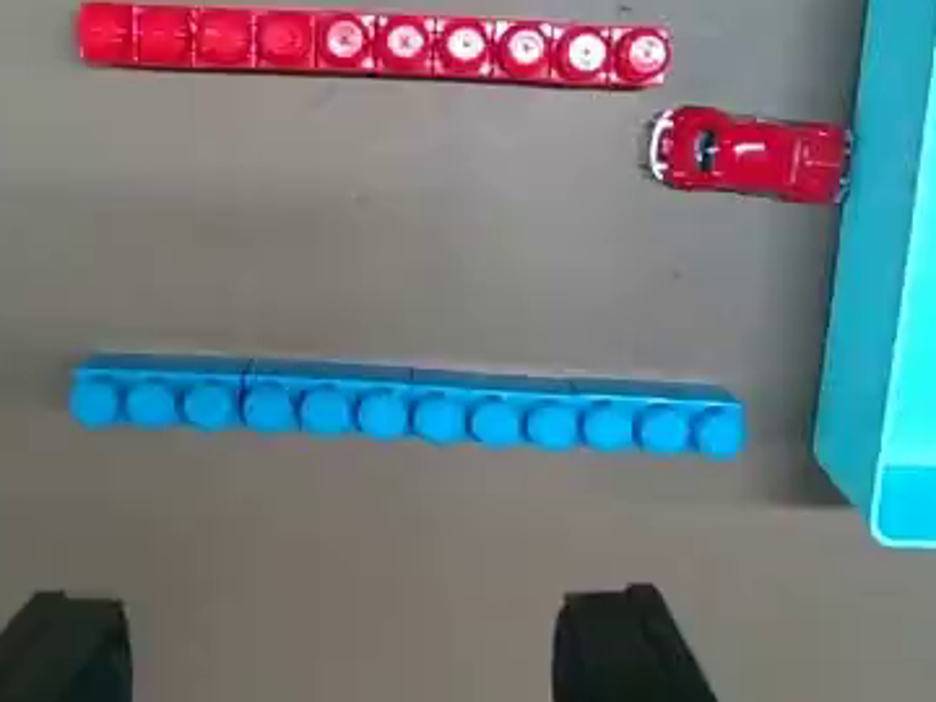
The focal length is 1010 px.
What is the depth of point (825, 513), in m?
0.623
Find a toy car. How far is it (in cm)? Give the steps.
Position in the image: (752, 154)
Edges: (648, 144), (844, 164)
Size in pixels = sqrt((844 - 648)**2 + (164 - 144)**2) = 197 px
Actual size ~ 10.9 cm
Depth = focal length * actual size / size in pixels = 1010 * 10.9 / 197 = 55.9 cm
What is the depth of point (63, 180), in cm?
57.8
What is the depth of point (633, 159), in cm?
58.2
